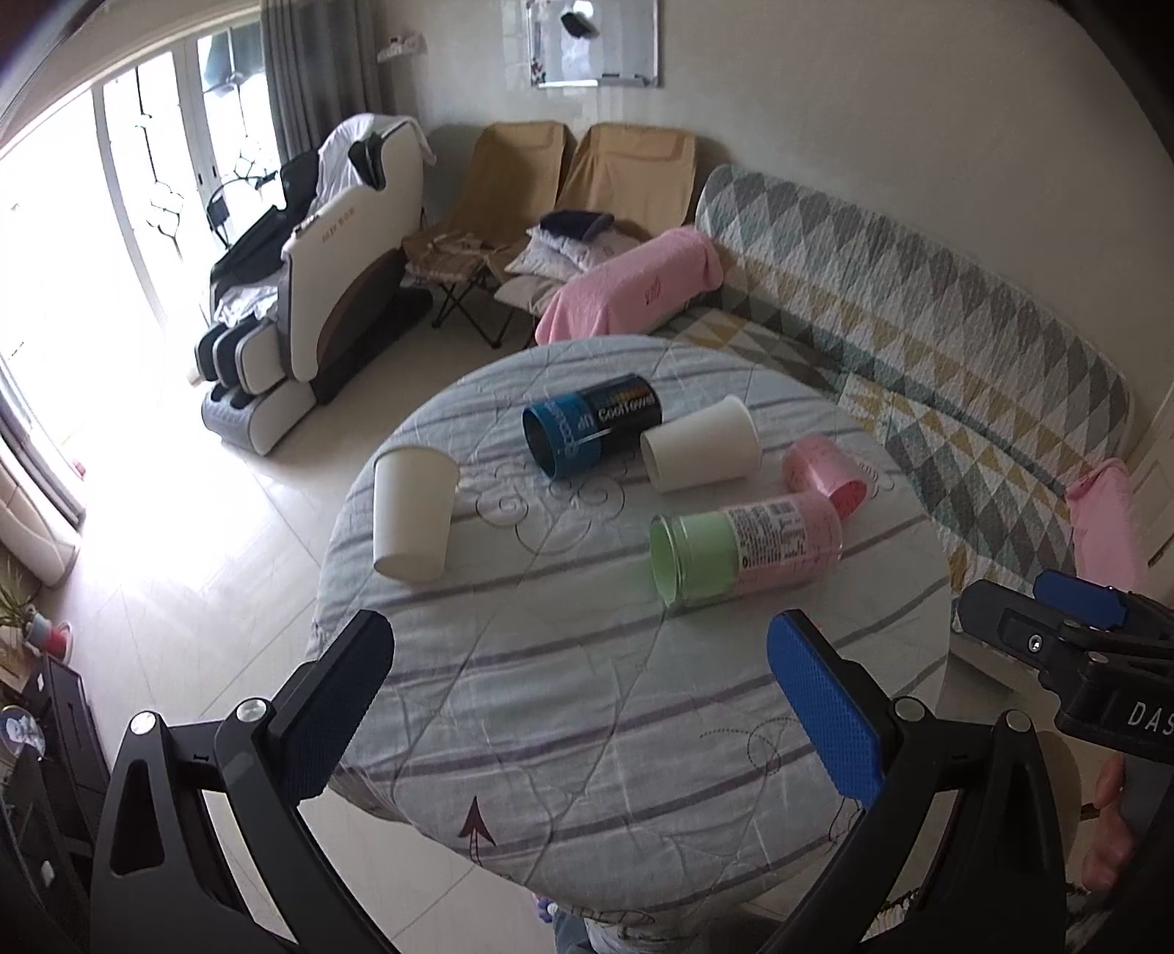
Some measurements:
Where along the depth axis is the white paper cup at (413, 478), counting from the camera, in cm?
Roughly 31.7 cm.
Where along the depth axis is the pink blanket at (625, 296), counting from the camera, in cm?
Roughly 97.2 cm.
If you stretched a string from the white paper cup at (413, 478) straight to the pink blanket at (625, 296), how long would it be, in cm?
The distance is about 81.4 cm.
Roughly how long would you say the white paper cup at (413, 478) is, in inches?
I'd say 4.0 in.
